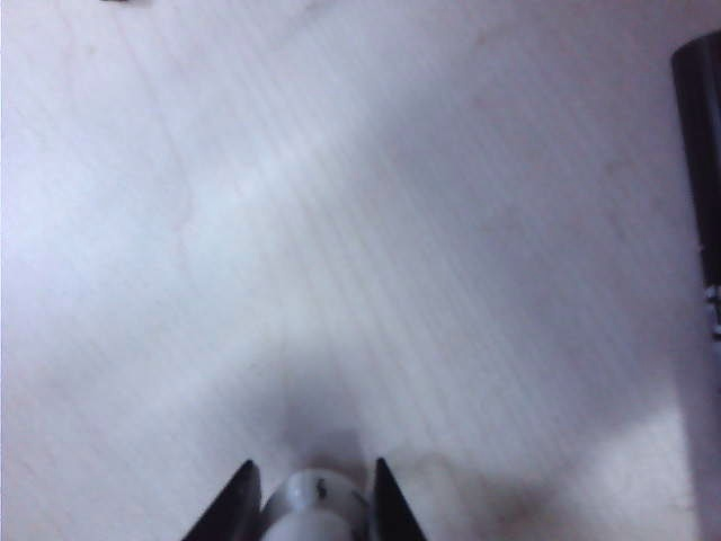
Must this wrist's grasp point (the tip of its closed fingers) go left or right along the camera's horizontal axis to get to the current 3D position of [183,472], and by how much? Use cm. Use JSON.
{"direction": "left", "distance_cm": 3.1}

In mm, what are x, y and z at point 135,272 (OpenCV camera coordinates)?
(-52, 1, 116)

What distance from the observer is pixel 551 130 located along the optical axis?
4.18 inches

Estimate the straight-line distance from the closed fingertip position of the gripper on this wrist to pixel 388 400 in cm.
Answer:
2.1

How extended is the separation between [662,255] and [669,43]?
43 millimetres

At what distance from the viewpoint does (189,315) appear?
0.374ft

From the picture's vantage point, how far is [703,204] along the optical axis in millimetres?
99

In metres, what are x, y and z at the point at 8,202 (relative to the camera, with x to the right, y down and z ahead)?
(-0.084, -0.016, 0.120)

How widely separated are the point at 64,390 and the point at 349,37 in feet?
0.333

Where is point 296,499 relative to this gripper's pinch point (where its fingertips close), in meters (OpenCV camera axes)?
(-0.004, 0.005, -0.001)

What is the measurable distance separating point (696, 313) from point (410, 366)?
0.189ft

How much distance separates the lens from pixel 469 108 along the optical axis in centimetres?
10.8

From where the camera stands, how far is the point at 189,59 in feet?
0.381

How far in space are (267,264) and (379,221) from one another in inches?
1.03

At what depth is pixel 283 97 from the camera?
0.371 feet

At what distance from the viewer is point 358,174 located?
111mm

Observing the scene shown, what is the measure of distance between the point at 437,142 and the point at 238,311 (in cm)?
5.7

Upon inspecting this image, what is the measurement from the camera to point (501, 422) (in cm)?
10.6

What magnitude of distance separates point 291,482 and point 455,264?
2.15 inches

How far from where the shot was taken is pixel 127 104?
0.117 meters

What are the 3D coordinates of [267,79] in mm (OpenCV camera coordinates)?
(-22, -42, 114)
